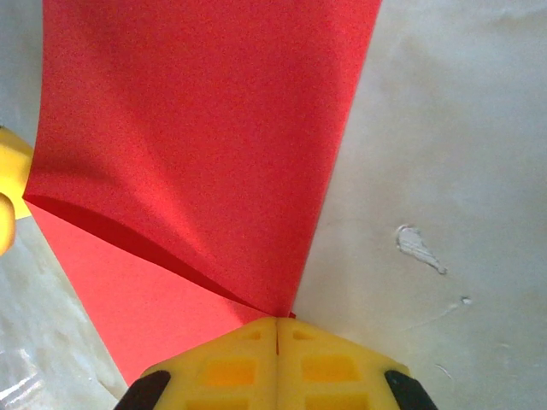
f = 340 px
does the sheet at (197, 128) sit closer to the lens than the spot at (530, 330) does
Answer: nope
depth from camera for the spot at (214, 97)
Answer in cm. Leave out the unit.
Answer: 8.8
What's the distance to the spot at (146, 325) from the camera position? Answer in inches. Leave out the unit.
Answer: 4.6
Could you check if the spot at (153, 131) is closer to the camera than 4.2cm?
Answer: nope
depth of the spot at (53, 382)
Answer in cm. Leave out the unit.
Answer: 17.0
